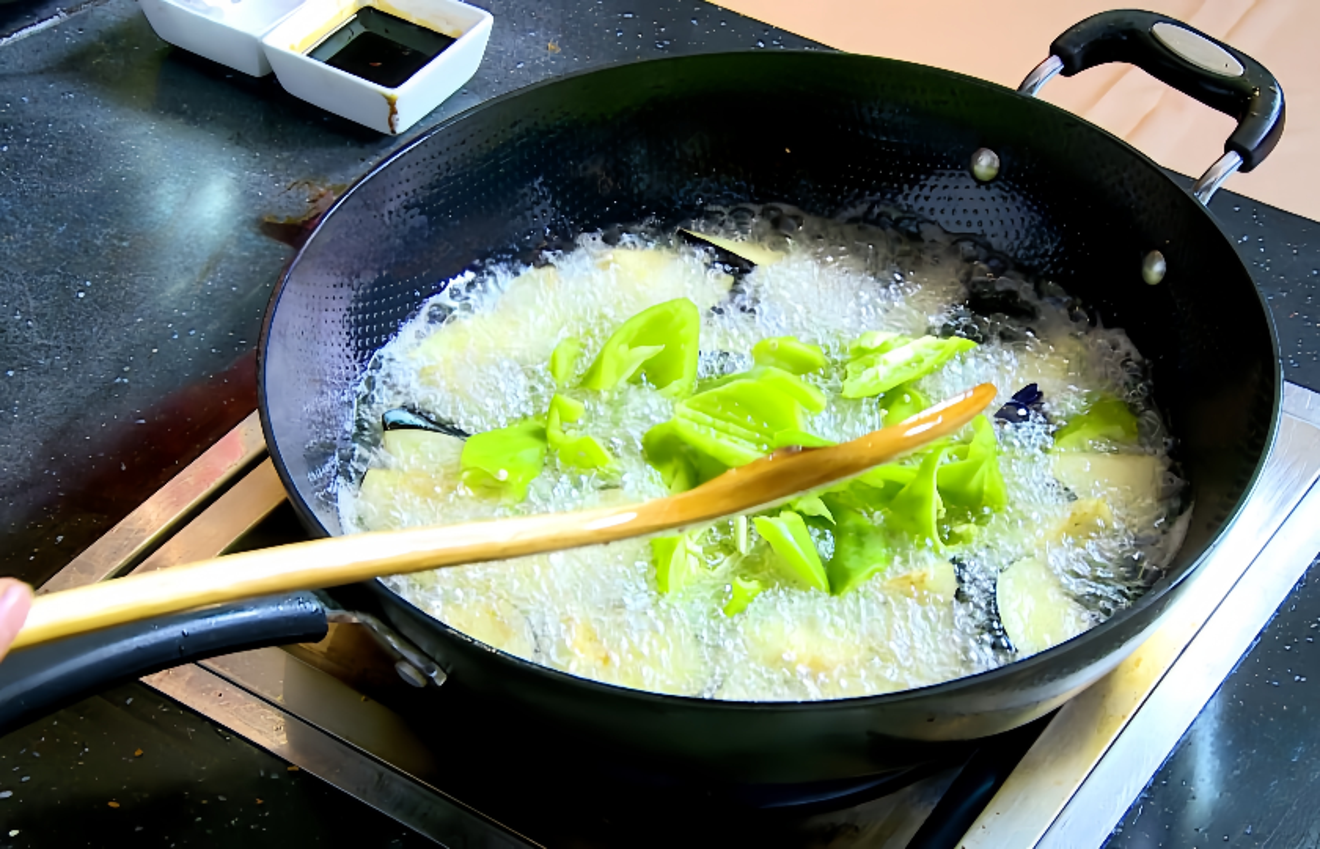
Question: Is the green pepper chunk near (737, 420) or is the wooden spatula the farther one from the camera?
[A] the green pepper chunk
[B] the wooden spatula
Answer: A

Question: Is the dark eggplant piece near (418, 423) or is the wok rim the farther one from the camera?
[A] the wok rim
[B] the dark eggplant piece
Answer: B

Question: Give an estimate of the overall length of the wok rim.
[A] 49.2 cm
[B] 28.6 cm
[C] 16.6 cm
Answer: B

